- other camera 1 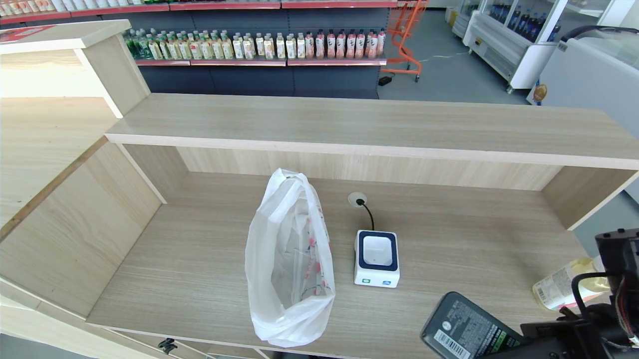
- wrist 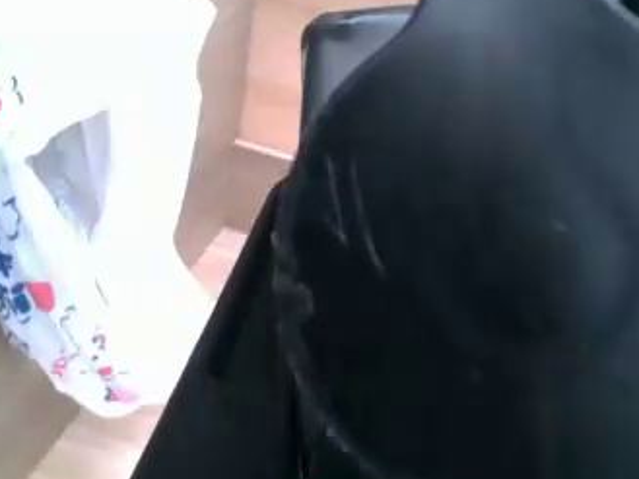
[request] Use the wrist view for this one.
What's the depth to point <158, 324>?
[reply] About 57.7 centimetres
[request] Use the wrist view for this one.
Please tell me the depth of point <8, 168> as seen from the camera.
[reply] About 32.8 centimetres
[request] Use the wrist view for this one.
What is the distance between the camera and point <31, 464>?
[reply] About 61.1 centimetres
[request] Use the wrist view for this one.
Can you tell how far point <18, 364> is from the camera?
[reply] About 52.7 centimetres
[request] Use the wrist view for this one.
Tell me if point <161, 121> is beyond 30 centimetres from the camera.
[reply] Yes
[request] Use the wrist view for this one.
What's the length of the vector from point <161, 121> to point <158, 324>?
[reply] About 19.1 centimetres
